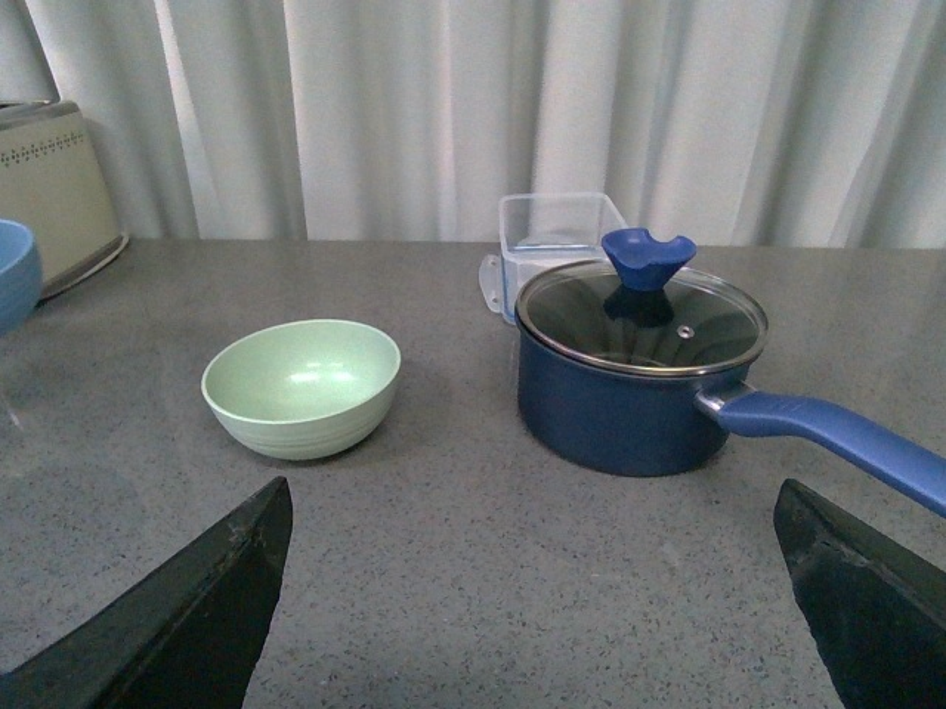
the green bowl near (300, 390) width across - 0.122 m.
